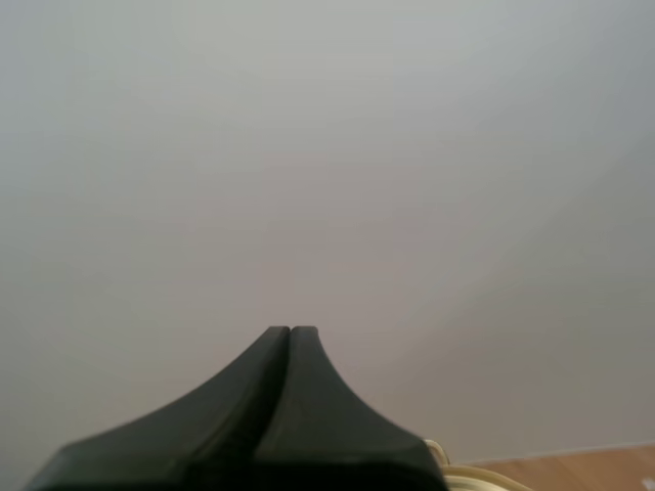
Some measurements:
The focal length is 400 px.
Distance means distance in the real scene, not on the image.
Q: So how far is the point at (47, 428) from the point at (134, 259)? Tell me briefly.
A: 23.9 cm
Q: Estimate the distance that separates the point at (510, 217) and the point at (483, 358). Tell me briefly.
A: They're about 16.7 cm apart.
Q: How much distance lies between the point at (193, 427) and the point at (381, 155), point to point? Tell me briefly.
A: About 40.5 cm apart.
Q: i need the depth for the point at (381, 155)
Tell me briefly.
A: The point at (381, 155) sits about 43.9 cm away.
